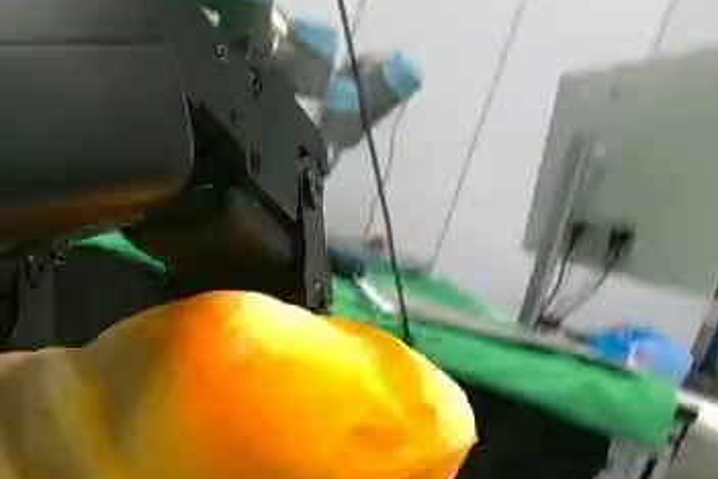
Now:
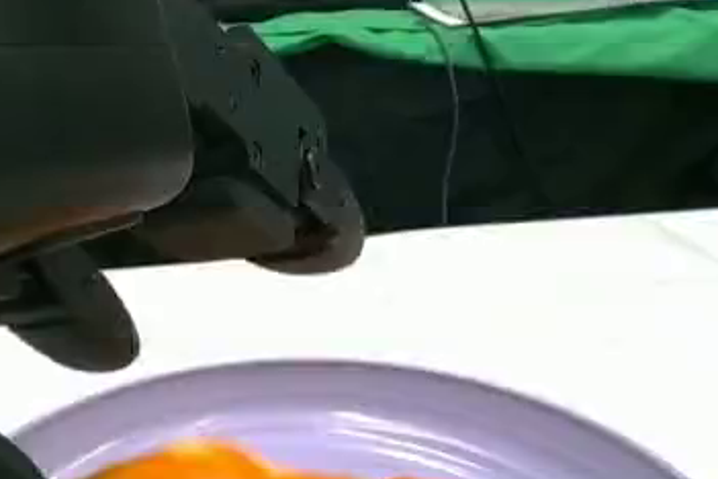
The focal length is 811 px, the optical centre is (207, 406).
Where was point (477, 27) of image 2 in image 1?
[407, 319]
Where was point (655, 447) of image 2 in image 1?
out of view
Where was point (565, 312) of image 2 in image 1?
out of view
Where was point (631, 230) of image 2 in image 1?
out of view
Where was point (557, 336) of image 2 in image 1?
out of view
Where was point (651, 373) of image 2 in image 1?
out of view
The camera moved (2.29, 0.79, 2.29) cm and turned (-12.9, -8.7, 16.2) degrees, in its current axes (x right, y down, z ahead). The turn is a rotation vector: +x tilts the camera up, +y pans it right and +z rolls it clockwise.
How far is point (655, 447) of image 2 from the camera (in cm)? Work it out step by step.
Match in image 1: out of view, so can't triangulate
Depth ~ 26.3 cm
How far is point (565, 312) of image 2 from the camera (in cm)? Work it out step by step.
Match in image 1: out of view, so can't triangulate
Depth ~ 36.9 cm
